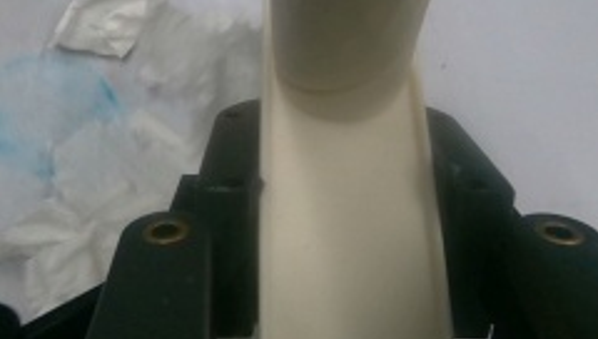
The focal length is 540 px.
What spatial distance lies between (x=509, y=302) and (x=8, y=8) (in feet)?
0.61

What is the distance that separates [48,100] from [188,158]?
48 mm

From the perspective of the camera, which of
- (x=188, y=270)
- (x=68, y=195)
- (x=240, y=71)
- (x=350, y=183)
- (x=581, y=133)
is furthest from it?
(x=581, y=133)

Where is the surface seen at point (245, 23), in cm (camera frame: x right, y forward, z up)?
(-2.1, 20.9, 5.7)

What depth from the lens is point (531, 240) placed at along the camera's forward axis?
2.83 inches

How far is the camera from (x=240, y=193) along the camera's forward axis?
8.1 cm

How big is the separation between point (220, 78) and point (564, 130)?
145mm

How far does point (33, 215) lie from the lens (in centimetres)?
15.0

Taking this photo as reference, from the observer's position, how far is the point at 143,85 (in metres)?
0.18

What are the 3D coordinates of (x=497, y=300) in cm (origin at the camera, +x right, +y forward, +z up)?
(2.7, 7.5, -1.8)

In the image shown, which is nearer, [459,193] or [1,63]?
[459,193]

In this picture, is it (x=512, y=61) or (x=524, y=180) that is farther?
(x=512, y=61)

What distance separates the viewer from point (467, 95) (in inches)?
8.75

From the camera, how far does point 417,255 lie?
81mm

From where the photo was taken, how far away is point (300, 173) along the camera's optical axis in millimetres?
89

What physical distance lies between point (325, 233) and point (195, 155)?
0.322ft

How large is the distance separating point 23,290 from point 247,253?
0.09 meters

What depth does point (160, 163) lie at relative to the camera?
6.64 inches

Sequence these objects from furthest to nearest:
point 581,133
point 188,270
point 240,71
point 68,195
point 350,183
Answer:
1. point 581,133
2. point 240,71
3. point 68,195
4. point 350,183
5. point 188,270

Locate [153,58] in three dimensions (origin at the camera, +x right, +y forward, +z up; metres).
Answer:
(-0.052, 0.189, 0.039)

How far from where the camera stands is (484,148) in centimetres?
21.0

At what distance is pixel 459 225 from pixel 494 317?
0.044ft

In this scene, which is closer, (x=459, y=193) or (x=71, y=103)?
(x=459, y=193)
